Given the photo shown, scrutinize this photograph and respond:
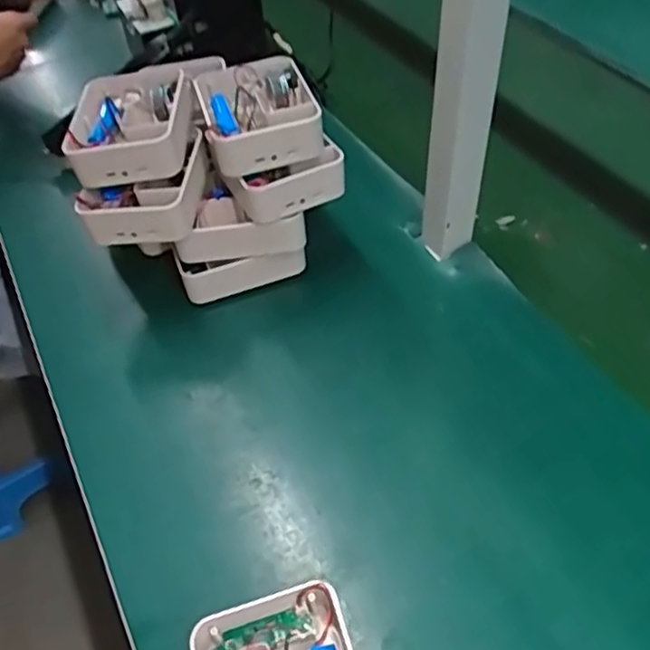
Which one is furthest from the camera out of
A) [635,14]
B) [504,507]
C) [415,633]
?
[635,14]

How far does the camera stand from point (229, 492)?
54.8 cm

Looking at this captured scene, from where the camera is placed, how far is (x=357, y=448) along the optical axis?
568mm

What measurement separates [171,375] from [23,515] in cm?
80.4

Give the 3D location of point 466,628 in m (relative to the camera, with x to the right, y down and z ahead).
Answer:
(0.098, 0.211, 0.467)

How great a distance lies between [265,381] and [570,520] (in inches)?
11.27

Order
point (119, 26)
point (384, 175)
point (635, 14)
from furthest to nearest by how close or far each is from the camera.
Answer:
1. point (119, 26)
2. point (635, 14)
3. point (384, 175)

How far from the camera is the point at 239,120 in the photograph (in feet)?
2.023

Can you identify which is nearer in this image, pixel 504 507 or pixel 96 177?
pixel 504 507

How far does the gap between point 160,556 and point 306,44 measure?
0.854 metres

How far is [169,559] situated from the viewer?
0.512 meters

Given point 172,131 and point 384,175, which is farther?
point 384,175

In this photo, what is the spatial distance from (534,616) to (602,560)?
0.219ft

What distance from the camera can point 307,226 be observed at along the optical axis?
2.146ft

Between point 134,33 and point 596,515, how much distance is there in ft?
2.994

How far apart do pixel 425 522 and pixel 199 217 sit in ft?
1.120

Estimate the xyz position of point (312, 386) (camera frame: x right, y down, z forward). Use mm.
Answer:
(-11, 56, 615)

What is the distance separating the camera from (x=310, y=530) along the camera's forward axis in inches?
20.53

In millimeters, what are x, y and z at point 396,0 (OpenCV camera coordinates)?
(123, -556, 1152)

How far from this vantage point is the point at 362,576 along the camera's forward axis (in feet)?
1.637

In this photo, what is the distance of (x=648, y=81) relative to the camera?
0.874 m

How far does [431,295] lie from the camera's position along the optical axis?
66.4cm

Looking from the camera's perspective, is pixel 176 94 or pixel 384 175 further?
pixel 384 175
